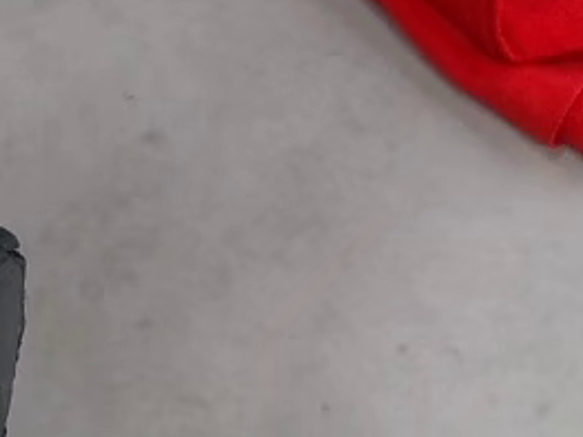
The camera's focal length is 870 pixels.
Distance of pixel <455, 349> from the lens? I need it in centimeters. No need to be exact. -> I'd say 18 centimeters.
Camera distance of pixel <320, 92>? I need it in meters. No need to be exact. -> Roughly 0.20 meters from the viewpoint.
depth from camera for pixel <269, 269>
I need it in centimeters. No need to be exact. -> Roughly 18 centimeters from the viewpoint.
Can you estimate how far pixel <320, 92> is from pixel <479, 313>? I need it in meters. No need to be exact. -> That's roughly 0.06 meters.
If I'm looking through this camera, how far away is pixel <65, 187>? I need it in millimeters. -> Its depth is about 181 millimeters.
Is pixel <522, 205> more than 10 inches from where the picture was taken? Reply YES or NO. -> NO
